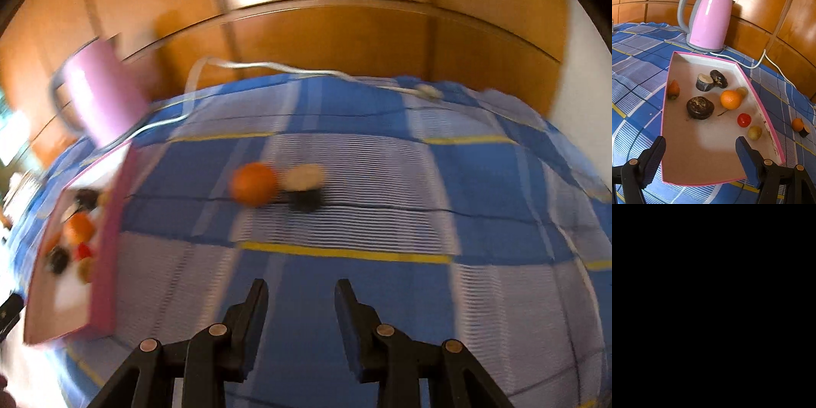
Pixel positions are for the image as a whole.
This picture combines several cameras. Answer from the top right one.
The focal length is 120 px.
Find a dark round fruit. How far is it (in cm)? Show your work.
Location: (700, 107)
Edge pixels: (688, 100), (710, 115)
Apparent size = √((710 - 688)² + (115 - 100)²) = 27 px
True size ≈ 4.4 cm
Depth = focal length × true size / apparent size = 120 × 4.4 / 27 = 19.6 cm
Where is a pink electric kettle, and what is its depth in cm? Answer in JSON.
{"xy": [707, 22], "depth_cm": 32.3}
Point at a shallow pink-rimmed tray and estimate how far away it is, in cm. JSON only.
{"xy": [770, 126], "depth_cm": 19.4}
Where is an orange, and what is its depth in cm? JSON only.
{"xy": [731, 99], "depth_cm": 20.7}
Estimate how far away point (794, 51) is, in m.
0.388
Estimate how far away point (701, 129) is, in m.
0.188
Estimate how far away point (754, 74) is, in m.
0.382
